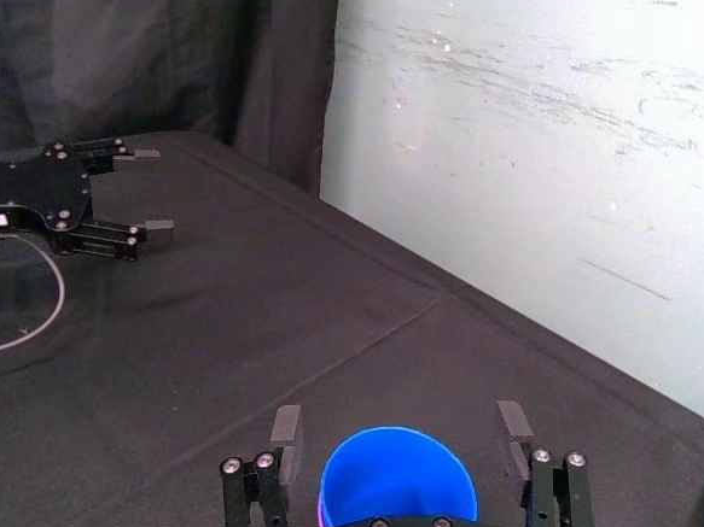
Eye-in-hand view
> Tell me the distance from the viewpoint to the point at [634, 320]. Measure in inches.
Roughly 24.6 in.
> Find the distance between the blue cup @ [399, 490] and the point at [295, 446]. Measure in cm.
Roughly 10.4 cm.
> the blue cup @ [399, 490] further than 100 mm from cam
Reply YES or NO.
YES.
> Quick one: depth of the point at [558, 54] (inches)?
Roughly 23.8 in.
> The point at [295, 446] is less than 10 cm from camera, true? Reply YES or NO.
NO.
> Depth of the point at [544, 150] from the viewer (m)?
Roughly 0.655 m.
